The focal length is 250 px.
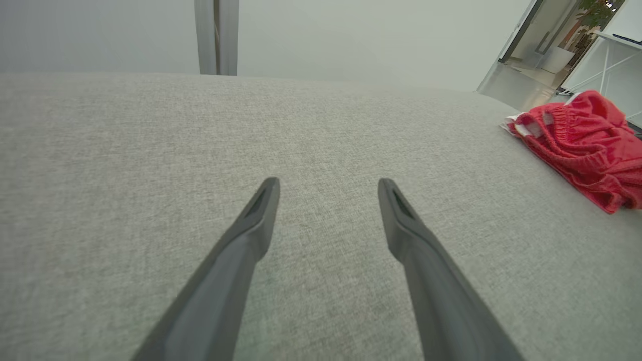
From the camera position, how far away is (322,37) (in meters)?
0.582

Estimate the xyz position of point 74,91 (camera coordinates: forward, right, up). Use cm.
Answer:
(17.8, -19.0, 6.2)

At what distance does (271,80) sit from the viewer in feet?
0.965

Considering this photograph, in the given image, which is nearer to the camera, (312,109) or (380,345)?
(380,345)

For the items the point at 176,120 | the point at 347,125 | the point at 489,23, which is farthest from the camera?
the point at 489,23

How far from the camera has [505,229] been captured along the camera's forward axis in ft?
0.559

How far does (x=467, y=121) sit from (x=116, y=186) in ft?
1.217

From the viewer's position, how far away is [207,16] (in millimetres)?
458

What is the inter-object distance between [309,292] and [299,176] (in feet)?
0.239

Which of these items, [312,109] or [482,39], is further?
[482,39]

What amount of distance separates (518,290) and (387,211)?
0.369ft

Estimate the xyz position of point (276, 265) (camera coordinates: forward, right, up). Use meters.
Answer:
(0.109, -0.020, -0.042)

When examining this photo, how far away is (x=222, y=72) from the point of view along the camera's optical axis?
54.0cm

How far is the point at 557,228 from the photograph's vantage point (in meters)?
0.192

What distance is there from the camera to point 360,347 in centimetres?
9.4

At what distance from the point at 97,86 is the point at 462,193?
0.305m

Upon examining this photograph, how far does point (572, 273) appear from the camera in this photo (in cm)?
15.8

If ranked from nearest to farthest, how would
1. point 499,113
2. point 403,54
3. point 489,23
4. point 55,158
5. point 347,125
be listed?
point 55,158
point 347,125
point 499,113
point 403,54
point 489,23

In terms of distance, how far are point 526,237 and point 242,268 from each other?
19.9 cm

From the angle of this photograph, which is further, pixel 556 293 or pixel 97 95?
pixel 97 95

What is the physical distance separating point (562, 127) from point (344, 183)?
1.112 ft

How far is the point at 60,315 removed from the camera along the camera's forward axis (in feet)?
0.252

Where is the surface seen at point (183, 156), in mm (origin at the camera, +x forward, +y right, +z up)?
(146, -83, 10)
